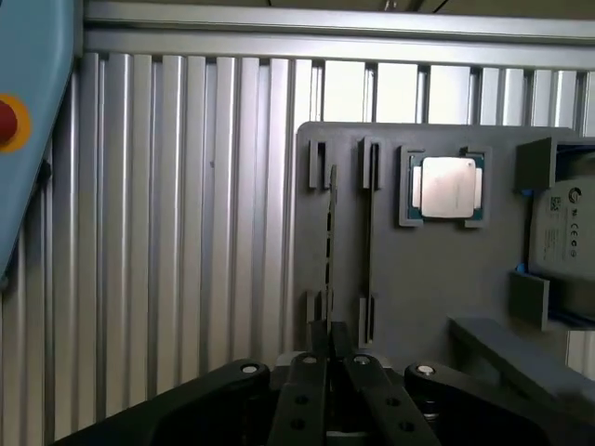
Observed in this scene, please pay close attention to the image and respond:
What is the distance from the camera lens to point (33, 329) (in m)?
0.279

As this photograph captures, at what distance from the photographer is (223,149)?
0.275 metres

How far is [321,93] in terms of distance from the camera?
0.902 feet

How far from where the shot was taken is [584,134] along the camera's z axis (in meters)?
0.276

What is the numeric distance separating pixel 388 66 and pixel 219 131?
0.135 m

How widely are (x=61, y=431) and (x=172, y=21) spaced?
0.324 metres

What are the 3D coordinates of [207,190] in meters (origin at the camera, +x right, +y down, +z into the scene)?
(-0.068, -0.028, 0.278)

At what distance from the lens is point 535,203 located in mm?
260

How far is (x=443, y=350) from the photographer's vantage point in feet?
0.900

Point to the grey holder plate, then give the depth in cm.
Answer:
(418, 278), 27.1 cm

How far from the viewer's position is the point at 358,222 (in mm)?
270

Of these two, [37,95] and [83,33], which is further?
[83,33]

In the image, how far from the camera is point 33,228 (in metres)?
0.276

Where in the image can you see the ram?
[330, 232]

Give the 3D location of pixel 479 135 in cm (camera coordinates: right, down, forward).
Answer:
(13.4, -6.8, 26.7)

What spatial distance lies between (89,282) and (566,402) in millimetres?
301

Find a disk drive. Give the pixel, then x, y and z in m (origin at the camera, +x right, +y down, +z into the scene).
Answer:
[561, 223], at (0.171, -0.002, 0.233)

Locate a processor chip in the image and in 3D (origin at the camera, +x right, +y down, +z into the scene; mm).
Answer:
(448,186), at (106, -29, 255)

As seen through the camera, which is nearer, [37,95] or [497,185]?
[37,95]

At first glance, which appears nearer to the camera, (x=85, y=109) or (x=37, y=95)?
(x=37, y=95)

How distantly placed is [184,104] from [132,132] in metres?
0.045
